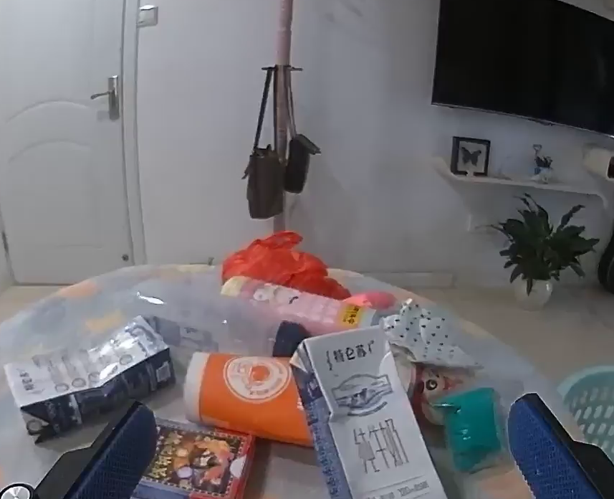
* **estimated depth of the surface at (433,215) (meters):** 2.01
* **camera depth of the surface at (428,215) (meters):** 2.01
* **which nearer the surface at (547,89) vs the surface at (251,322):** surface at (251,322)
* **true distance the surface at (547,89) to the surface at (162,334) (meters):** 2.02
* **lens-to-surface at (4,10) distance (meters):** 1.58
